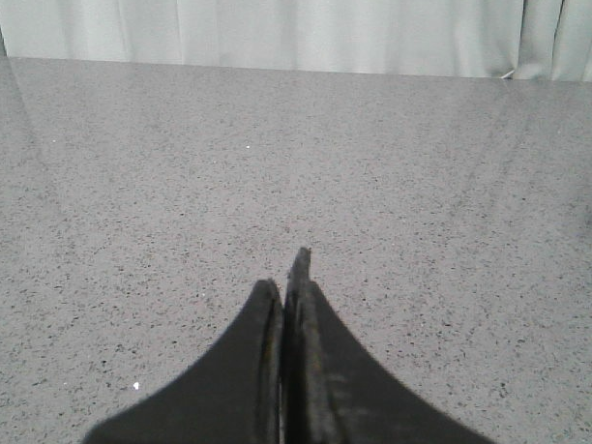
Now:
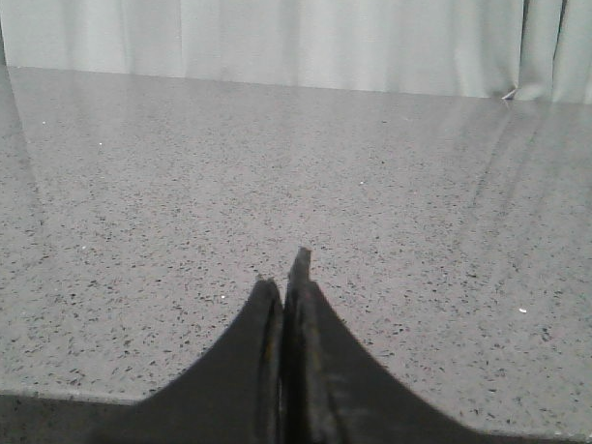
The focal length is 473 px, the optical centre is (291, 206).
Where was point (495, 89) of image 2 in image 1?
[495, 68]
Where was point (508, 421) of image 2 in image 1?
out of view
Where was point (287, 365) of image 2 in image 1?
on the gripper
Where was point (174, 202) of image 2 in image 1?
[184, 242]
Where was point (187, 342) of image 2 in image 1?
hidden
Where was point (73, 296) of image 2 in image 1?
[105, 361]
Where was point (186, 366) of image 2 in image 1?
hidden
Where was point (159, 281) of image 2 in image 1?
[176, 341]
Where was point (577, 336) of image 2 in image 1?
[531, 388]
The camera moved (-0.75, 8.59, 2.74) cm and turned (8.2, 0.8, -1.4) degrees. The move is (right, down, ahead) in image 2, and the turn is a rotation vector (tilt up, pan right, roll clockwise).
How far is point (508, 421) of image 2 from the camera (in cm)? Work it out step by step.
Same point in image 1: out of view, so can't triangulate
Depth by eye ≈ 19.0 cm
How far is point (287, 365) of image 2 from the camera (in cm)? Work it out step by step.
Same point in image 1: it moves with the camera, so can't triangulate
Depth by eye ≈ 10.5 cm
